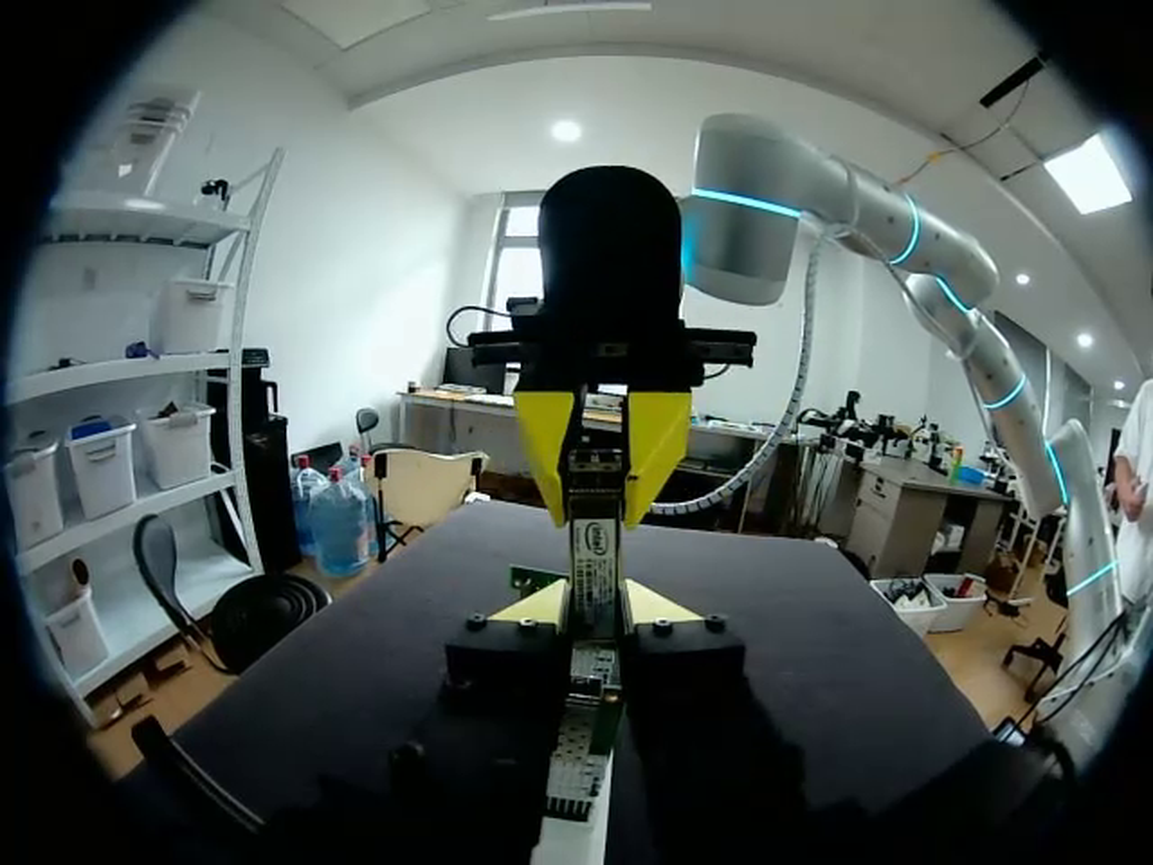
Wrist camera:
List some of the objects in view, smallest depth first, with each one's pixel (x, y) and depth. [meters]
1. beige chair: [413, 489]; 1.314 m
2. blue plastic water bottle: [337, 512]; 1.388 m
3. blue plastic water bottle: [305, 480]; 1.431 m
4. black chair: [366, 420]; 2.062 m
5. black computer monitor: [458, 368]; 3.103 m

